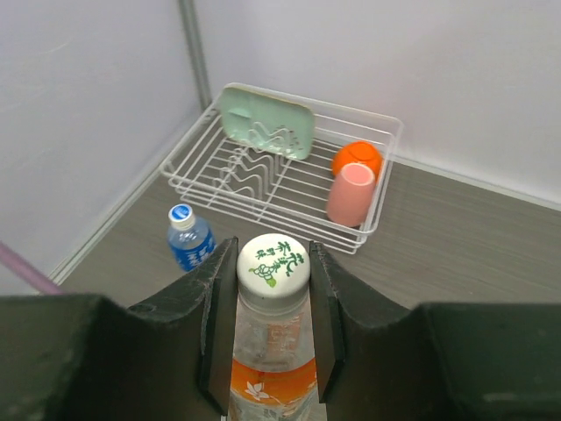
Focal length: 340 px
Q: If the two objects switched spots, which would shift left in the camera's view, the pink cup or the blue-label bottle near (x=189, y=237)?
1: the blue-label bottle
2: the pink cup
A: 2
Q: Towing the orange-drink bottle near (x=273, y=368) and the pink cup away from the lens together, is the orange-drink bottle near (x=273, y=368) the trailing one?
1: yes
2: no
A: 1
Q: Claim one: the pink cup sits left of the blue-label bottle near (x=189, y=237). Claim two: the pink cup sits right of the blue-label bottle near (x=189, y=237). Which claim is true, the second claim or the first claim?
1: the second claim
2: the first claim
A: 1
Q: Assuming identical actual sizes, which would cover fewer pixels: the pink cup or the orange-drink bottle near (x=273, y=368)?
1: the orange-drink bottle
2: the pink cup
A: 2
